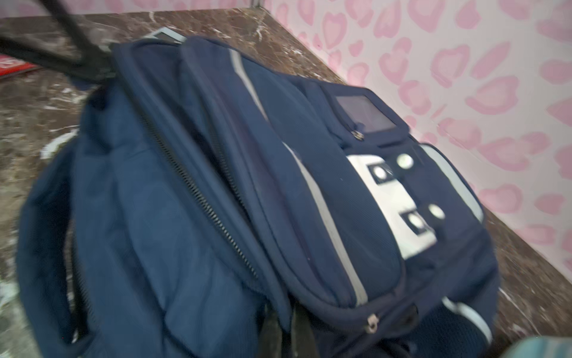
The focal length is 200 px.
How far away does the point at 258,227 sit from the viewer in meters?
0.094

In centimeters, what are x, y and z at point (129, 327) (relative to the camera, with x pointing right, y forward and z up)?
(-7.9, 10.1, -7.0)

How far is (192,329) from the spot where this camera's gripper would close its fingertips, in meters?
0.049

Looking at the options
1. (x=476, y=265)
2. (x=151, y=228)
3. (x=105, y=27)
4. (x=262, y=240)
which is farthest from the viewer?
(x=105, y=27)

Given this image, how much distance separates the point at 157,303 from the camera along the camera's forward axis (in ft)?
0.349

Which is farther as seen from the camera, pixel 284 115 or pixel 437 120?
pixel 437 120

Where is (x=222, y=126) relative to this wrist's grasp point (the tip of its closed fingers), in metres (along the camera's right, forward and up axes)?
(-0.033, 0.018, 0.078)

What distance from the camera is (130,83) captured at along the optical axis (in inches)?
4.60

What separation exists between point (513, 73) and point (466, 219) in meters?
0.263

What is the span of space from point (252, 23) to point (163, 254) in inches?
23.53

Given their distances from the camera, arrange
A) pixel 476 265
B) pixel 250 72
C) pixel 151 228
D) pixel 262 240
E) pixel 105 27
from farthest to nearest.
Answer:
1. pixel 105 27
2. pixel 476 265
3. pixel 250 72
4. pixel 151 228
5. pixel 262 240

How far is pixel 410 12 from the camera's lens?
38.0cm

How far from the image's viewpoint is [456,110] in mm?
385

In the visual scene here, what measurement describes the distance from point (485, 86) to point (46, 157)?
64.6 centimetres

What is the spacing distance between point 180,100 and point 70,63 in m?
0.065

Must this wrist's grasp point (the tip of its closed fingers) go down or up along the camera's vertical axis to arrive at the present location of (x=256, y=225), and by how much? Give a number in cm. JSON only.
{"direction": "up", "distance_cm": 3.0}

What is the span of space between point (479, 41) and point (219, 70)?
1.420ft

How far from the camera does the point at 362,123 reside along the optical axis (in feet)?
0.960

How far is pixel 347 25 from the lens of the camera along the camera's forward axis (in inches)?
18.54

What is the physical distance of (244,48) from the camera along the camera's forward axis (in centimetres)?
45.8

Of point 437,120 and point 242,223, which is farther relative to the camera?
point 437,120

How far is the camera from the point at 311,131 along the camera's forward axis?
7.86 inches

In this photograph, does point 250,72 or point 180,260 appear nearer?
point 180,260

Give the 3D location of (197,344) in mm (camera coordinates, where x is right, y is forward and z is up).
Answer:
(-43, 98, -76)

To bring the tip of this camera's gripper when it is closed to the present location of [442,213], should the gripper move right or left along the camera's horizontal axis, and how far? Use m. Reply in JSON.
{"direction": "right", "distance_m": 0.184}

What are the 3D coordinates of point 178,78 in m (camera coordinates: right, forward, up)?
(-0.075, 0.142, 0.067)
